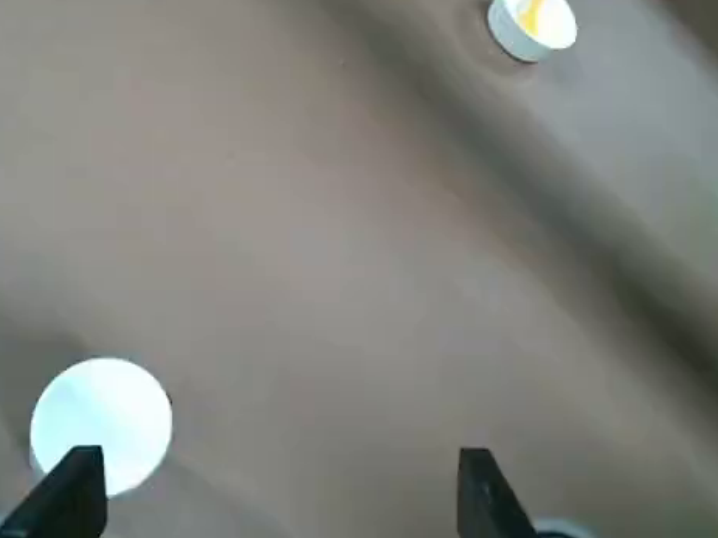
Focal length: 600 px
Q: camera to the surface at [681, 437] distance pls
Options: 35cm | 69cm | 135cm
A: 69cm
Q: For this image, determine the depth of the surface at [520, 175].
Options: 72cm | 150cm
A: 72cm
Q: Which is the far one, the surface at [481, 489] or the surface at [545, 129]?
Options: the surface at [545, 129] | the surface at [481, 489]
A: the surface at [545, 129]
Q: i need the depth for the surface at [628, 507]
Options: 261cm | 30cm | 62cm | 127cm
A: 62cm
Q: Say which is nearer to the lens: the surface at [264, 84] or the surface at [678, 346].
Options: the surface at [264, 84] | the surface at [678, 346]
A: the surface at [264, 84]
Q: The surface at [520, 175] and the surface at [681, 437]: distance?
Options: 34cm | 54cm | 13cm | 21cm
A: 34cm
